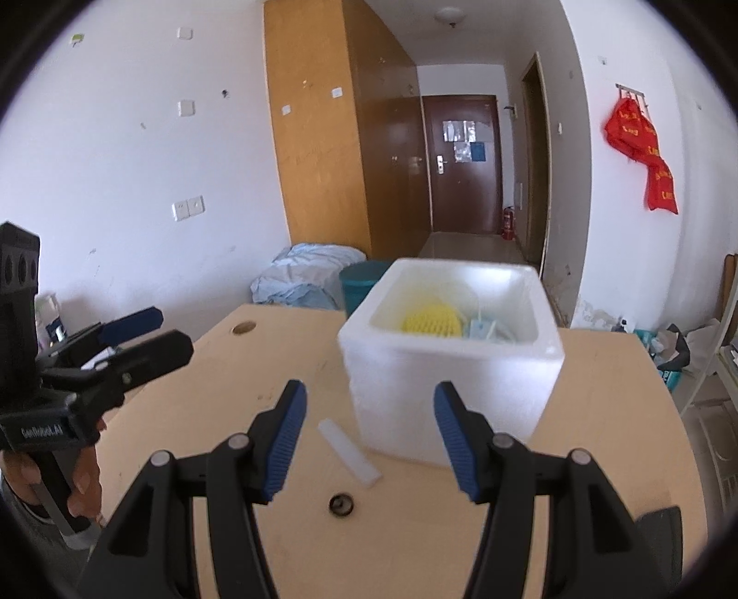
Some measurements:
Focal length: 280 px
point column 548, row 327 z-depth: 19 cm
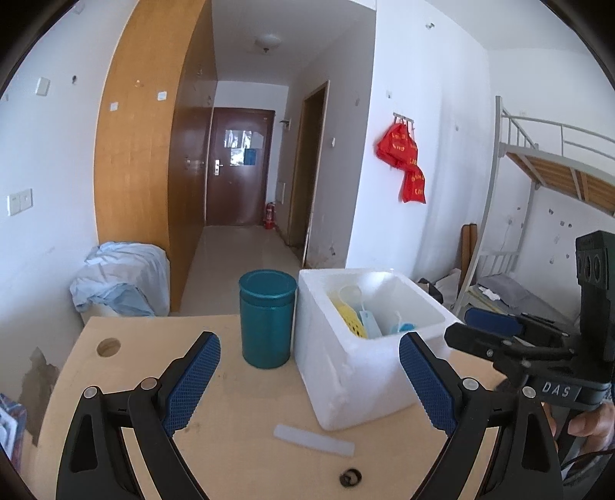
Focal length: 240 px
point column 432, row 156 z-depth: 159 cm
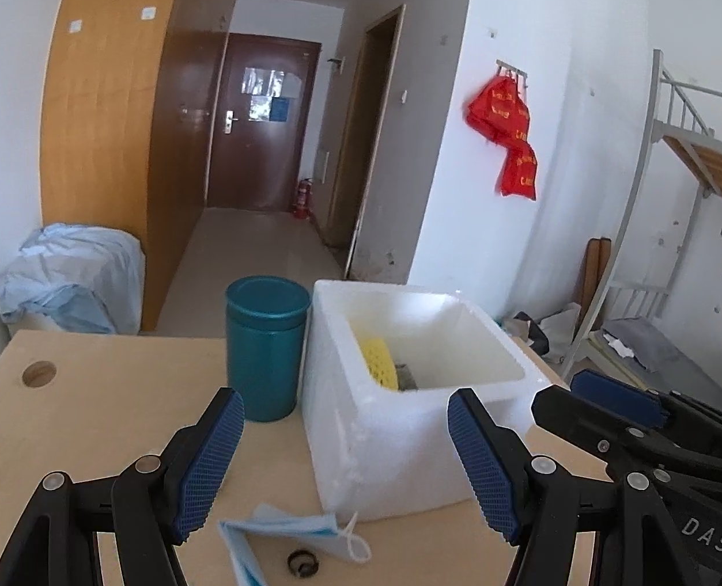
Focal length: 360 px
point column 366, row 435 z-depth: 21 cm
